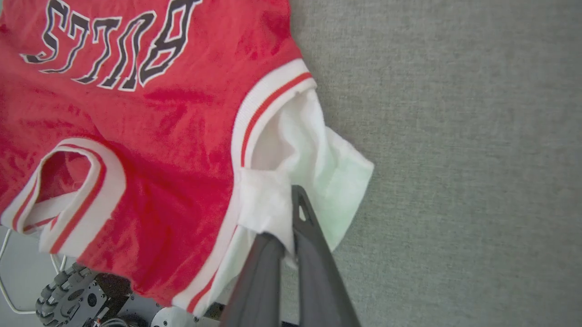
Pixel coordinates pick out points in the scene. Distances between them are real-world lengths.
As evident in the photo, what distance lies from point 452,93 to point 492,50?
0.029 metres

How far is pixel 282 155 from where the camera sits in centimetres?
11.1

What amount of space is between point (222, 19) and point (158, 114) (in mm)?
67

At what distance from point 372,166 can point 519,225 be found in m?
0.075

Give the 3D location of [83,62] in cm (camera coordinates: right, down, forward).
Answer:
(-15.6, -7.6, 16.3)

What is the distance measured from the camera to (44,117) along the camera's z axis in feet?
0.527

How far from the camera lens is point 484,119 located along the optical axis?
0.105 m

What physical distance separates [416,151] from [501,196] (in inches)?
1.76

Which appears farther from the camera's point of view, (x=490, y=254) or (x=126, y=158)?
(x=126, y=158)

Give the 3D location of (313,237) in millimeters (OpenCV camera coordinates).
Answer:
(8, 24, 73)

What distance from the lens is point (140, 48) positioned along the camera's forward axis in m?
0.148

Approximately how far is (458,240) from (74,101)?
25.3 centimetres

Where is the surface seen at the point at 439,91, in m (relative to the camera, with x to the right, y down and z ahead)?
(0.074, -0.036, 0.110)

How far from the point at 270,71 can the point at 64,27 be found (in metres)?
0.198

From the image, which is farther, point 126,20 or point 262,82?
point 126,20

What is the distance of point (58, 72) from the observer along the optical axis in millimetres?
163

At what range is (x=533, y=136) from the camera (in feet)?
0.330

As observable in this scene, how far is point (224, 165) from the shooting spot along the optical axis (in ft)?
0.405

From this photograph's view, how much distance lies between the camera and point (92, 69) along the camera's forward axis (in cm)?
15.7

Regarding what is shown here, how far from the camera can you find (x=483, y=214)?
106mm
